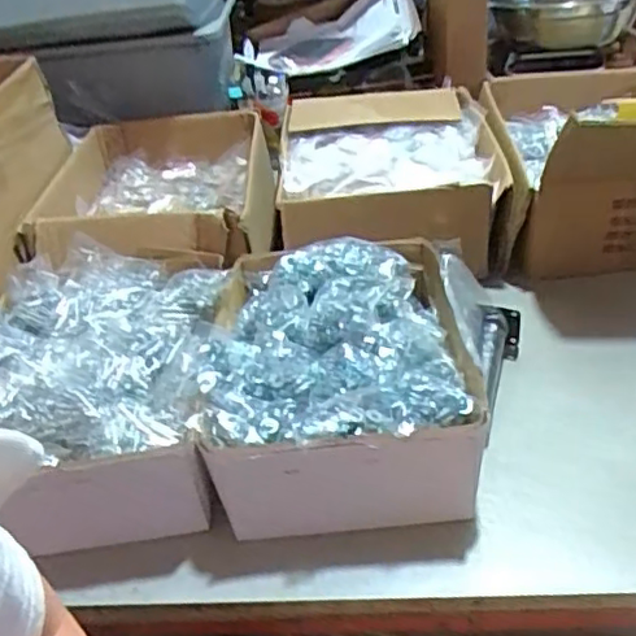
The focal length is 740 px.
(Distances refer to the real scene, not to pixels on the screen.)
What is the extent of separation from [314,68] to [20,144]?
45.6 cm

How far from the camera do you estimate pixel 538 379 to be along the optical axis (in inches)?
28.85

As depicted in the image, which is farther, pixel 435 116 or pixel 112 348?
pixel 435 116

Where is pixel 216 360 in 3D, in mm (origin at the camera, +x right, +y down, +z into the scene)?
(-87, 36, 634)

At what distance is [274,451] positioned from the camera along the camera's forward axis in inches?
21.92

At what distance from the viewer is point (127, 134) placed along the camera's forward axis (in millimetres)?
1079

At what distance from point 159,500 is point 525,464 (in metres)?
0.316

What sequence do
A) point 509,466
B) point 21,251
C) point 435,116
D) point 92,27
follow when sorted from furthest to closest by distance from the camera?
point 92,27, point 435,116, point 21,251, point 509,466

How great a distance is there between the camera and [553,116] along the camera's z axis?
97.1cm

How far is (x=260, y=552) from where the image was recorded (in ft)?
1.970

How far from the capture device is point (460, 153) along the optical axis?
0.923 meters

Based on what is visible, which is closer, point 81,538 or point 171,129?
point 81,538

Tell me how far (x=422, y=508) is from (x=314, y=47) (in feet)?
3.028

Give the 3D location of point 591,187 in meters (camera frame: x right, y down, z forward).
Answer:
(0.284, -0.136, 0.770)

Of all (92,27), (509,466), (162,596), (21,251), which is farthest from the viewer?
(92,27)

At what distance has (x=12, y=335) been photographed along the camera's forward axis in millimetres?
726

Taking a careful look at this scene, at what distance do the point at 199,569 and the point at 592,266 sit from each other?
0.561 metres

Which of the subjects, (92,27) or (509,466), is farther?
(92,27)

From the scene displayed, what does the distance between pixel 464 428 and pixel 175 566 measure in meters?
0.259

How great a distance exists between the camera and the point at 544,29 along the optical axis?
1.050m

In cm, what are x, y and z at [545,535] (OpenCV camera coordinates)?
(18.5, 17.7, 59.1)

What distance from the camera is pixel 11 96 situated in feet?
2.841

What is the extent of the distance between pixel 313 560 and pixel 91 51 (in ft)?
2.732
